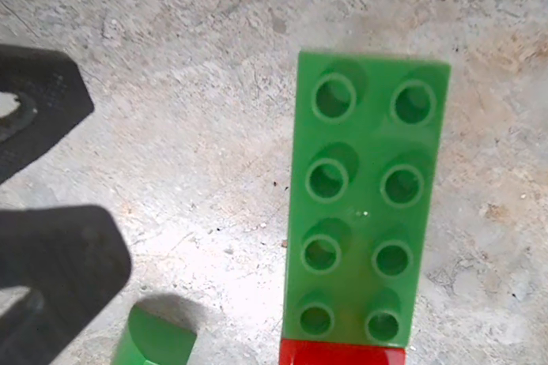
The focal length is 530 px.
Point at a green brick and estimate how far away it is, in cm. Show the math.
Pixel: (368, 102)
Edge pixels: (352, 343), (374, 57)
Size in the image = sqrt((374 - 352)**2 + (343 - 57)**2) = 287 px
Actual size ~ 6.1 cm
Distance = focal length * actual size / size in the image = 530 * 6.1 / 287 = 11.3 cm
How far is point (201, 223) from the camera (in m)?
0.226
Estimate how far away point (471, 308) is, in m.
0.238
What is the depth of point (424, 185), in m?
0.114
